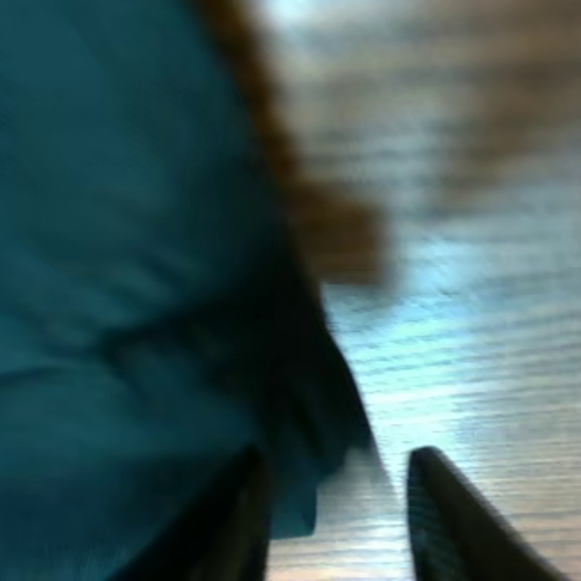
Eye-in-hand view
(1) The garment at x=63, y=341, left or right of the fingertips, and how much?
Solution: left: 67 mm
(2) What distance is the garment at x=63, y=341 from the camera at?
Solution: 135 mm
